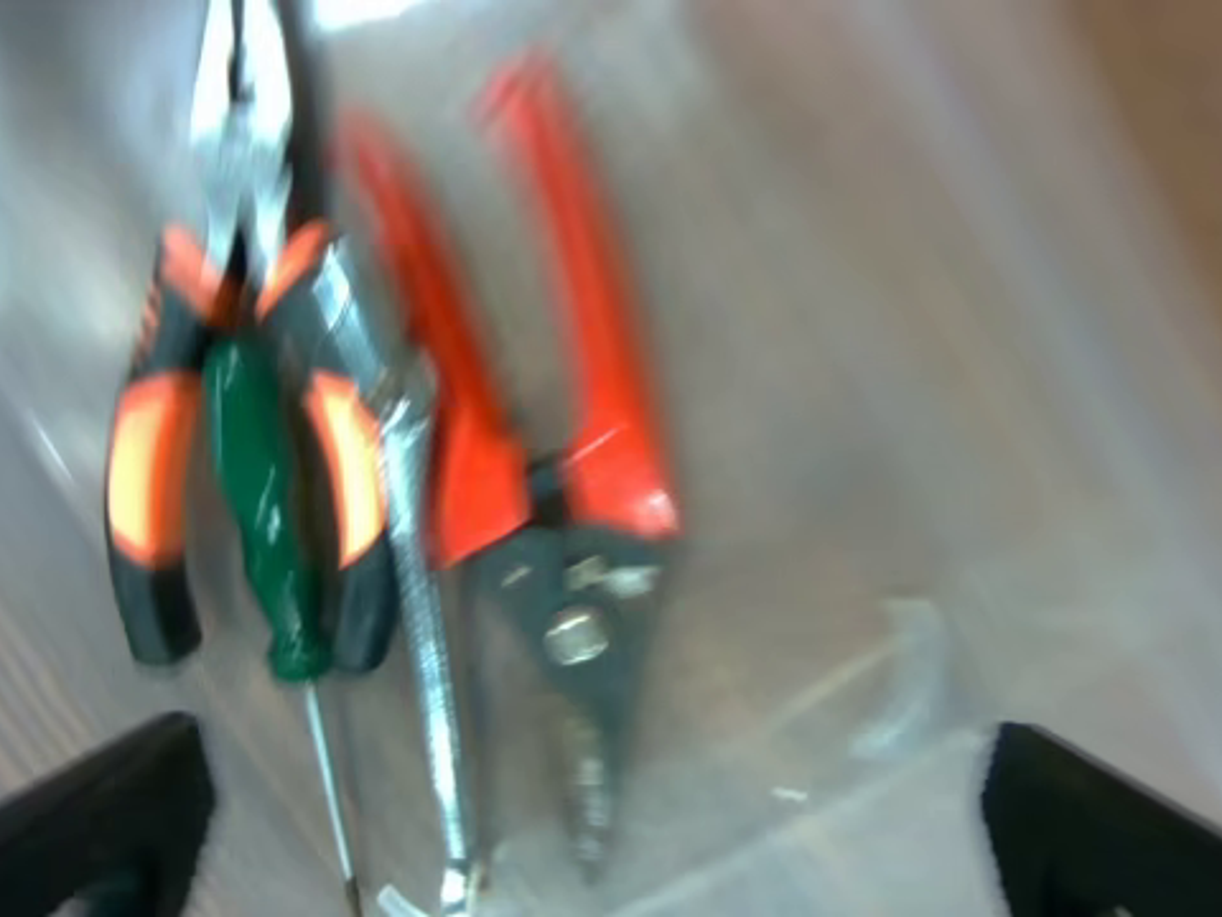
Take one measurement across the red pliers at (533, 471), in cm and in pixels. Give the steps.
Physical size ≈ 4.9 cm
Edges: (432, 494), (661, 443)
Size in the image = √((661 − 432)² + (494 − 443)²) = 235 px
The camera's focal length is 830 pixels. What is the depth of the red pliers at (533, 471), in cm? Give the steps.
Depth = focal length × physical size ÷ size in the image = 830 × 4.9 ÷ 235 = 17.3 cm
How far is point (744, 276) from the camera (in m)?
0.184
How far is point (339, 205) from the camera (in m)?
0.183
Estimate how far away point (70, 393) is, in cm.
19.3
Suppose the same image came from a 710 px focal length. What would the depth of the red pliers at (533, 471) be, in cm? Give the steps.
Depth = focal length × physical size ÷ size in the image = 710 × 4.9 ÷ 235 = 14.8 cm
